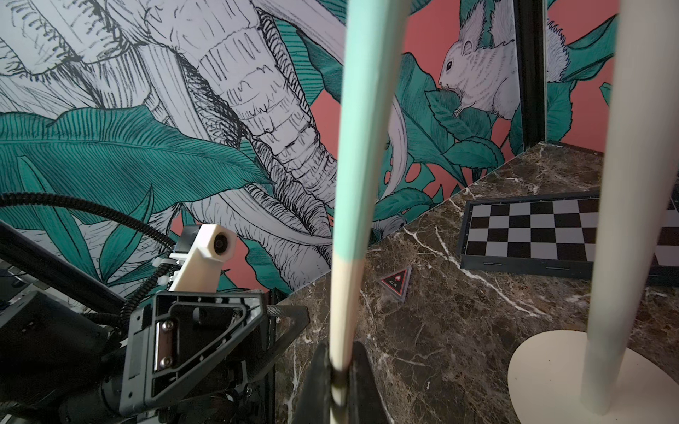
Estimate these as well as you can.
Tell me the depth offset from pixel (204, 266) to pixel (426, 201). Tell me briefly.
Answer: Close to 37.8 cm.
Tell me the depth offset from pixel (284, 60) to pixel (559, 145). Tell me briefly.
Answer: Close to 10.0 cm.
If I'm looking through this camera, how far away is pixel (415, 304)? Answer in a sentence.
Answer: Pixel (415, 304) sits about 40.6 cm away.
Estimate depth: pixel (309, 339). Tell me briefly.
Answer: Roughly 46.2 cm from the viewpoint.
How far is pixel (284, 60) to pixel (559, 145)? Answer in a sentence.
Answer: It comes to 57.3 cm.
